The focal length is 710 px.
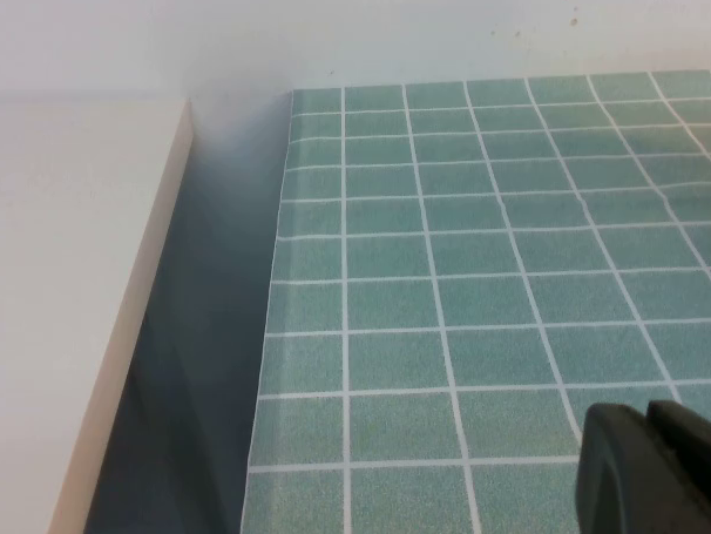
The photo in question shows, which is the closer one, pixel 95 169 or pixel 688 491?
pixel 688 491

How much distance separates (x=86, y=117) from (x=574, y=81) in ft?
1.31

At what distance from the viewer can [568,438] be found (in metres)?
0.30

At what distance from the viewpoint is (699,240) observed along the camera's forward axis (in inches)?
16.30

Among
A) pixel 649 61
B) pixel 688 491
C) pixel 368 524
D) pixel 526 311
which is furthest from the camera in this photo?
pixel 649 61

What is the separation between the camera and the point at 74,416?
33.5 cm

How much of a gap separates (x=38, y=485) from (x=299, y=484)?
4.46 inches

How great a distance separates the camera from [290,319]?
1.213 ft

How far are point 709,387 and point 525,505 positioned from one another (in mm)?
111

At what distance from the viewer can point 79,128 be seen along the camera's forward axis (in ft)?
1.85

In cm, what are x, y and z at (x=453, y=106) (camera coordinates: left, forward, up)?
(-7.7, 56.3, 12.7)

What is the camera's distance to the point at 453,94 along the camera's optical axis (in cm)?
57.8

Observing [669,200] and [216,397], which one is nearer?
[669,200]

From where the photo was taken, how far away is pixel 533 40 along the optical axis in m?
0.58

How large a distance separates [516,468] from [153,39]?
44.1 centimetres

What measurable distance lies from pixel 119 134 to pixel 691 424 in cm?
52.3

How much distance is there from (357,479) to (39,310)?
21.2cm

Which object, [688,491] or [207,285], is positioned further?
[207,285]

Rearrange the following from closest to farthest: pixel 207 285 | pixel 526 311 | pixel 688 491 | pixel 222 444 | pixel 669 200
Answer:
pixel 688 491 < pixel 526 311 < pixel 669 200 < pixel 207 285 < pixel 222 444

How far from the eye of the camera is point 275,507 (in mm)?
283

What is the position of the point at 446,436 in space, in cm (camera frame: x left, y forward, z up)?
(-4.0, 30.8, -7.4)

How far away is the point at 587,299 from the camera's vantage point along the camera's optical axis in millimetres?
375

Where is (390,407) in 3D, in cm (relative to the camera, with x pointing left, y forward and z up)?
(-1.6, 32.1, -6.4)
